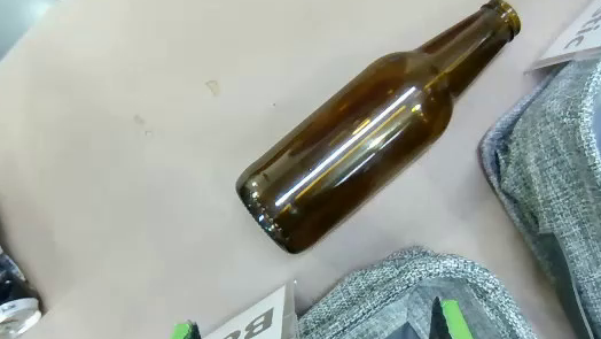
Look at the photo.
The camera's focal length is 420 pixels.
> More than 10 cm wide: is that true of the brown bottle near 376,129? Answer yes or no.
no
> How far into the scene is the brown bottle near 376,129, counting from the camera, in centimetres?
Depth: 18.4 cm.
